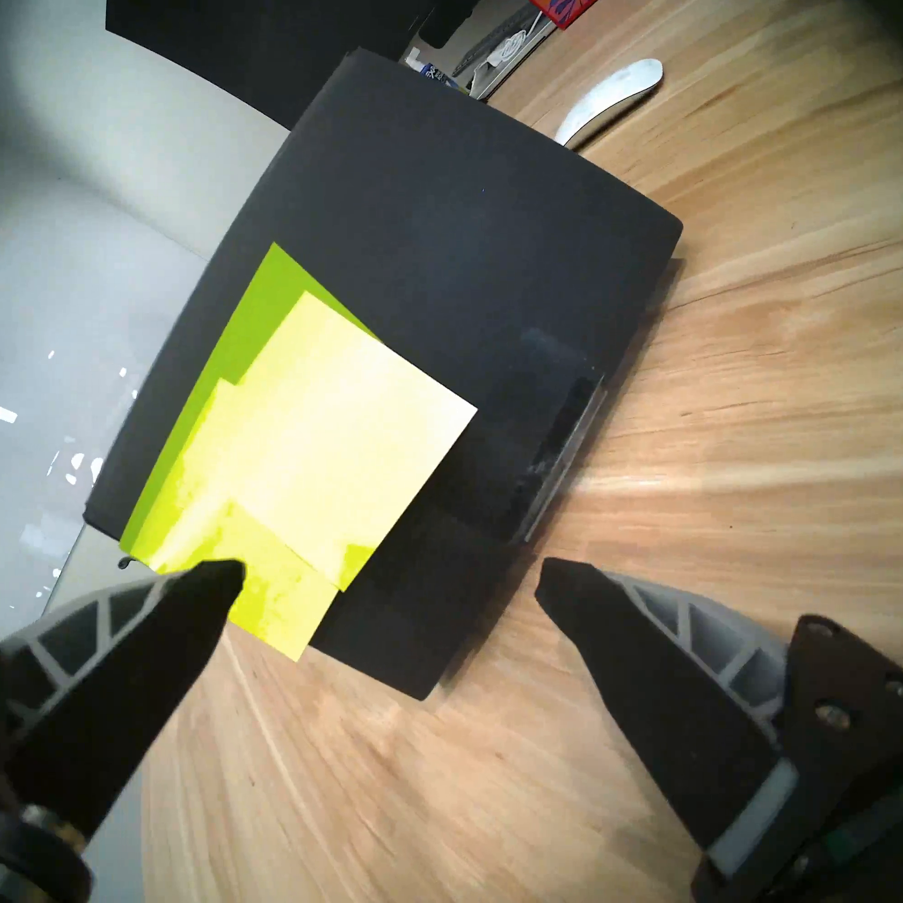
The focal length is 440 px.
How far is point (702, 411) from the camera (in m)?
0.138
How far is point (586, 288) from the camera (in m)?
0.161
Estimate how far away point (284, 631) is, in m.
0.157
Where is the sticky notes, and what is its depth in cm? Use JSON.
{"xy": [306, 454], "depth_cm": 15.6}
